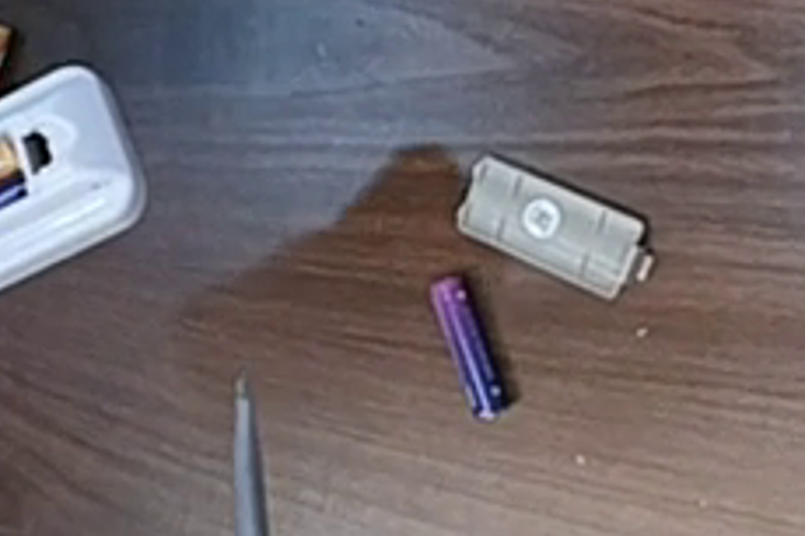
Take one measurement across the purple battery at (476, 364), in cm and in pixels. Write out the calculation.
Actual size ≈ 4.5 cm
Edge pixels: (442, 278), (496, 415)
Apparent size = √((496 − 442)² + (415 − 278)²) = 147 px
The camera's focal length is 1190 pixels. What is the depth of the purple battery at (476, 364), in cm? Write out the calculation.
Distance = focal length × actual size / apparent size = 1190 × 4.5 / 147 = 36.4 cm
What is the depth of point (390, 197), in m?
0.38
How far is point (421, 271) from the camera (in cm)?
37.0
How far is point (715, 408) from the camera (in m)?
0.31
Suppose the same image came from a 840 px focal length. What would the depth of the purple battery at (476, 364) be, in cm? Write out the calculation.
Distance = focal length × actual size / apparent size = 840 × 4.5 / 147 = 25.7 cm
